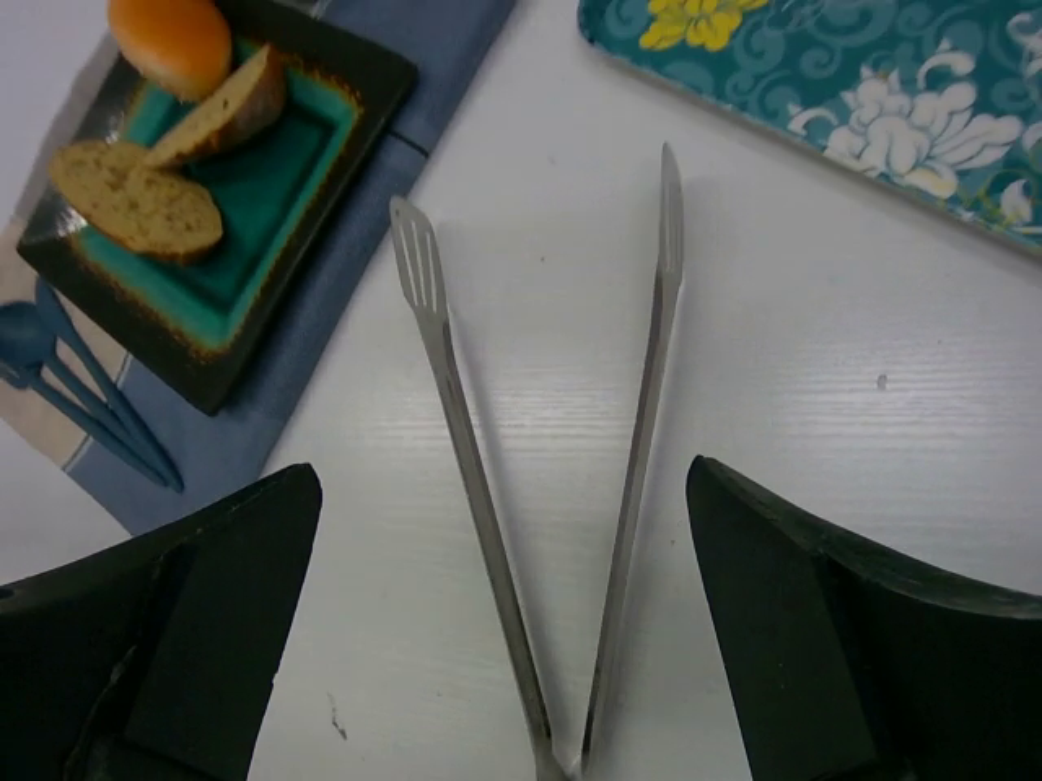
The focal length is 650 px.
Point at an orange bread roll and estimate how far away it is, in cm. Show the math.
Location: (175, 41)
Endpoints: (121, 50), (232, 50)
Size in the image = 232 - 121 = 111 px
True size ~ 5.6 cm
Distance from the camera = focal length * true size / size in the image = 650 * 5.6 / 111 = 32.8 cm
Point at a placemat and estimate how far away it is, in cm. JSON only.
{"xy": [218, 451], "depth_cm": 34.4}
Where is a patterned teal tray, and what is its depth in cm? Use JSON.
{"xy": [917, 93], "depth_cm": 25.4}
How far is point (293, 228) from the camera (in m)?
0.330
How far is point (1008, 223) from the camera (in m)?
0.238
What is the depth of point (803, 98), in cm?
26.9
